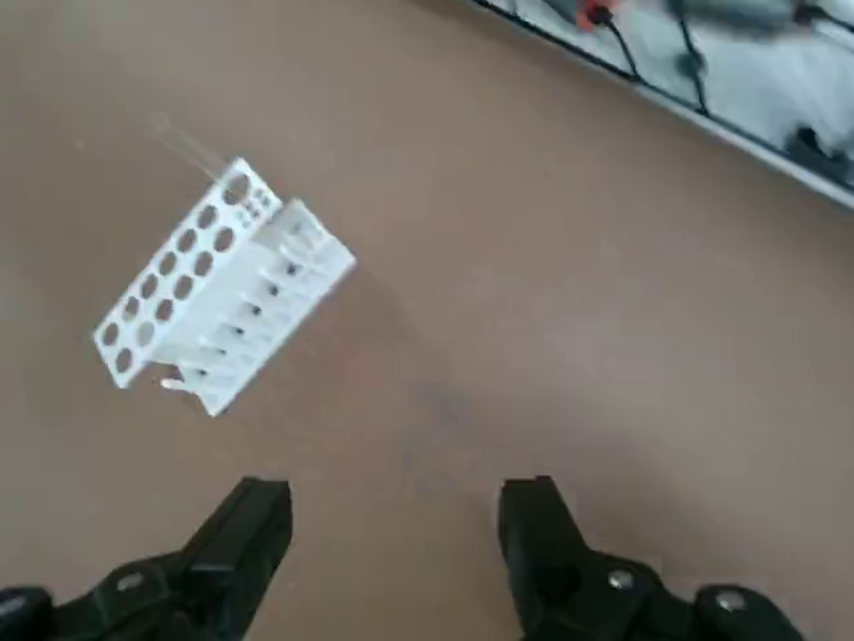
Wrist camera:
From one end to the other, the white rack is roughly 0.206 meters.
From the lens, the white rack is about 0.477 meters away.
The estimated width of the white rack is 0.141 meters.
